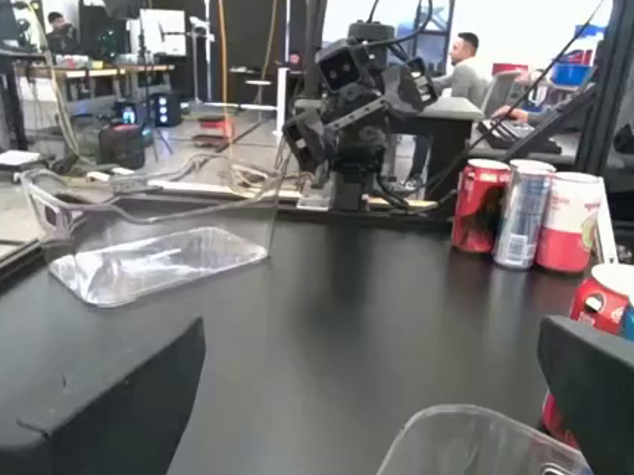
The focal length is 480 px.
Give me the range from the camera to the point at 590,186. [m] 0.569
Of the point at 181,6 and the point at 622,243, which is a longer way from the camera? point at 181,6
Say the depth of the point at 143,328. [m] 0.432
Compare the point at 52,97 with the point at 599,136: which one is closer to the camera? point at 599,136
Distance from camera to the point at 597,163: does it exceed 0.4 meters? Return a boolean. true
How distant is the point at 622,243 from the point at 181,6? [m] 4.304
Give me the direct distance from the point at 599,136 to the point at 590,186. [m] 0.170
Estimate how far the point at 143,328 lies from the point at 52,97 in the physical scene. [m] 4.256
